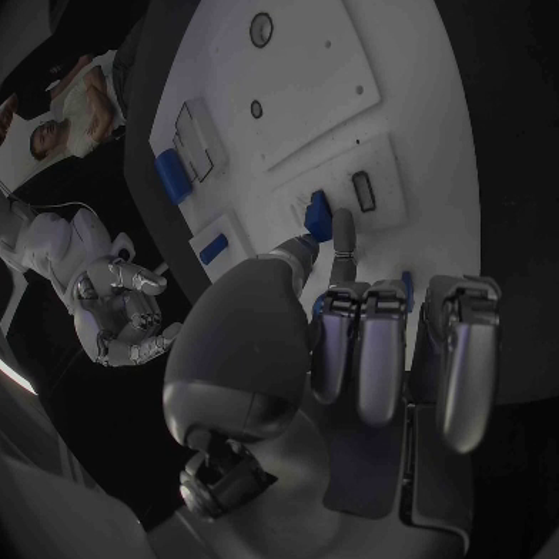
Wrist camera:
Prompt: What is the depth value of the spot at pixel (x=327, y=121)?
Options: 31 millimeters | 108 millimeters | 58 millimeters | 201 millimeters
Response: 108 millimeters

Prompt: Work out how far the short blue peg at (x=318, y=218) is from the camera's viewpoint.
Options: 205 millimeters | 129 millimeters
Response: 129 millimeters

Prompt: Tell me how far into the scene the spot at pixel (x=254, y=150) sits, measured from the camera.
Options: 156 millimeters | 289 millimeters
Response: 156 millimeters

